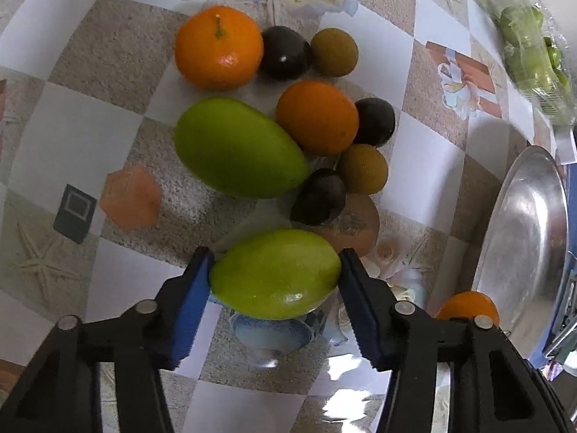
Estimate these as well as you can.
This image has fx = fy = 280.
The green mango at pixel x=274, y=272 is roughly 5.1 centimetres across.
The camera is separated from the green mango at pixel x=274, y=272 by 10.0 centimetres.
